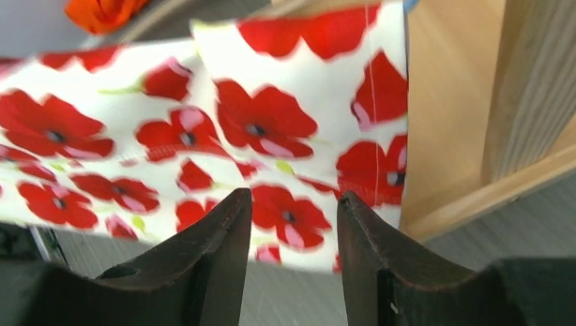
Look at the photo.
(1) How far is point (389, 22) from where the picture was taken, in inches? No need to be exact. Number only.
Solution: 5
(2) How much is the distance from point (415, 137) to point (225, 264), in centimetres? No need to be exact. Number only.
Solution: 34
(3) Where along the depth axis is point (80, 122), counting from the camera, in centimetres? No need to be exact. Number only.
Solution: 18
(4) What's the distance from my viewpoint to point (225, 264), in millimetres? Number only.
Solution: 97
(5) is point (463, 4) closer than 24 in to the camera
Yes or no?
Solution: yes
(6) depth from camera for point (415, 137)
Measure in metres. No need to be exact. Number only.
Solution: 0.40
